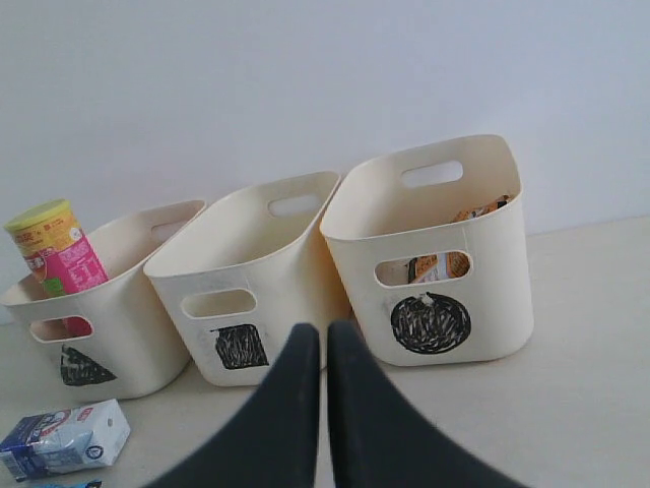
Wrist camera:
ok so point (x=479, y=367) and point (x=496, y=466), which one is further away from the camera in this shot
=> Point (x=479, y=367).
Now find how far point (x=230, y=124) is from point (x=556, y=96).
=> Approx. 0.390 m.
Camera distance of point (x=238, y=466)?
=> Approx. 0.063 m.
